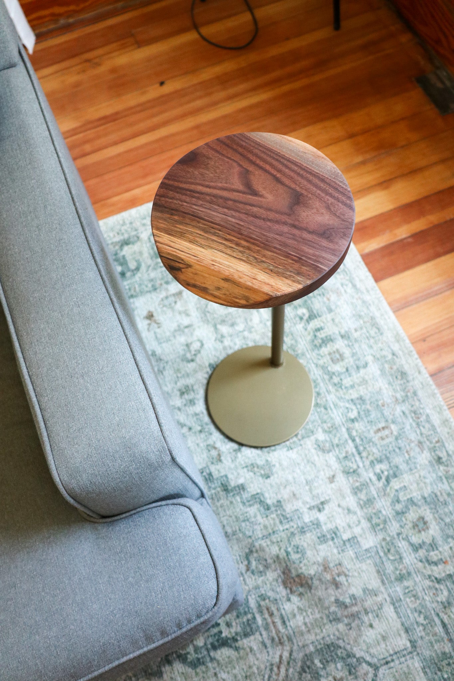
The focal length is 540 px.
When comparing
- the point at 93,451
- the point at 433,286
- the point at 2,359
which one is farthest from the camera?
the point at 433,286

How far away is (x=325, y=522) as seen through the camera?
1221 mm

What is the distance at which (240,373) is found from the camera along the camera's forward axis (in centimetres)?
137

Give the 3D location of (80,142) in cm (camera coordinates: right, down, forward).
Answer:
(-50, -67, 184)

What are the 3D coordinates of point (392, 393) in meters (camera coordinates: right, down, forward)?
(0.41, 0.13, 1.34)

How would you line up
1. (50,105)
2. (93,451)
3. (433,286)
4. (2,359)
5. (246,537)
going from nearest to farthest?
(93,451) < (2,359) < (246,537) < (433,286) < (50,105)

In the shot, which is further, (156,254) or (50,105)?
(50,105)

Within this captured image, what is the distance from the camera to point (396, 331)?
1411 mm

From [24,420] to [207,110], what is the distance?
130 cm

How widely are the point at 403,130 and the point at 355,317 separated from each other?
27.5 inches

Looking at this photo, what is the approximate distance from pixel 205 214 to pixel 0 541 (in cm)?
63

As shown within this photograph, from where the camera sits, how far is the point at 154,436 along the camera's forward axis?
0.78 metres

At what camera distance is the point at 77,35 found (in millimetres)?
2072

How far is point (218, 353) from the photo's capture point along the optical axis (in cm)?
143

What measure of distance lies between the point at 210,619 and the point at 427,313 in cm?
97

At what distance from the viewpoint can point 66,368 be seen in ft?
2.68

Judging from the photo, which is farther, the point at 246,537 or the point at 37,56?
the point at 37,56

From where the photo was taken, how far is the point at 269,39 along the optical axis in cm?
196

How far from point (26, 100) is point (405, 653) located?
1319mm

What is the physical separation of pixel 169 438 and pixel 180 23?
183 centimetres

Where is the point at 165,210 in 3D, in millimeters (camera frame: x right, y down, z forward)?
(-103, -217, 912)

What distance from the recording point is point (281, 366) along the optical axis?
1360 mm

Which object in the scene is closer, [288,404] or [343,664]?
[343,664]
